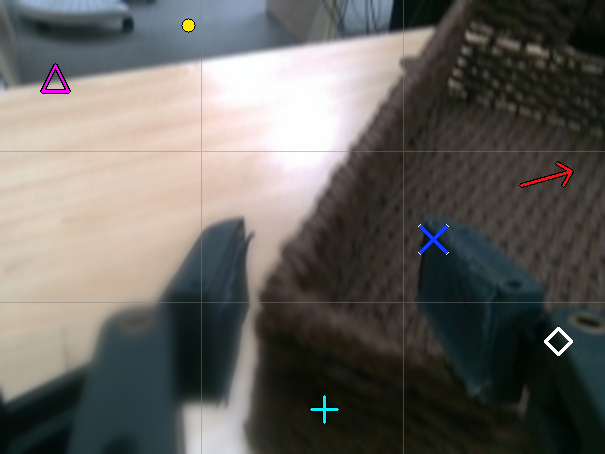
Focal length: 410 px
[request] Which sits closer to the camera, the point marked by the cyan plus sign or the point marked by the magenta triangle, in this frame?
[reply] The point marked by the cyan plus sign is nearer.
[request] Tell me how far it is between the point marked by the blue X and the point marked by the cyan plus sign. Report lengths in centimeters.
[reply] About 7.0 cm apart.
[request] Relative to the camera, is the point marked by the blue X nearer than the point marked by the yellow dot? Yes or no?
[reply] yes
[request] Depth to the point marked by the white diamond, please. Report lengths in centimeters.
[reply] It's roughly 6.4 cm from the lens.
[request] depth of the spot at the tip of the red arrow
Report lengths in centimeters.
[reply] Close to 33.5 cm.
